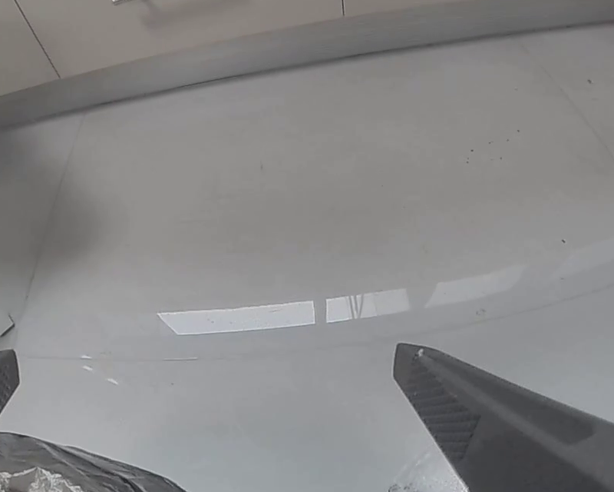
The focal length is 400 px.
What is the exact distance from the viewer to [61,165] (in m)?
0.566

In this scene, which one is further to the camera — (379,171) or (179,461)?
(379,171)

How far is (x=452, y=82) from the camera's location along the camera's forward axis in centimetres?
58.9

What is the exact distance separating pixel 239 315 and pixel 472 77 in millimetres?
499

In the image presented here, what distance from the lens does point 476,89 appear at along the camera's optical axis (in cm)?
57.6

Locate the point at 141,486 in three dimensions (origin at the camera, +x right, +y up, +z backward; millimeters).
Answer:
(-65, -108, -156)

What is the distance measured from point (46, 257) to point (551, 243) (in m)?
0.633

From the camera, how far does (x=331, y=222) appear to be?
482mm

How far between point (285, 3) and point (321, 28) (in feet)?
0.352

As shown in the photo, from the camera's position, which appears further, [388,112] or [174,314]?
[388,112]

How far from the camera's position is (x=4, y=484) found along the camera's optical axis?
0.124 metres

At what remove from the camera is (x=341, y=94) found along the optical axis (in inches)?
23.36

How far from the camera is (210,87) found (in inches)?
24.88

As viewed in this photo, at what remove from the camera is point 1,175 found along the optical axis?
0.564 meters

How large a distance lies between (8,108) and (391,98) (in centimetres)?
70.9

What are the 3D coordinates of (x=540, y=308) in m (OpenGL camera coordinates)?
(0.244, -0.071, -0.411)

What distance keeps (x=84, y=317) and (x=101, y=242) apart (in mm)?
107

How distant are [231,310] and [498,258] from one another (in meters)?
0.295

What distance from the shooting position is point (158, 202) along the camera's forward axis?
20.23 inches

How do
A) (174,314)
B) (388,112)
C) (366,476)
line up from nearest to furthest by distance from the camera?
(366,476) → (174,314) → (388,112)

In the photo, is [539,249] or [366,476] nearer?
[366,476]

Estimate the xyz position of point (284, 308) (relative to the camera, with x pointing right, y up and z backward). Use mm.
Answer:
(-23, -66, -433)

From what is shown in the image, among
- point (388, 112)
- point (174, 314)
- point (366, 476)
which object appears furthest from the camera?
point (388, 112)
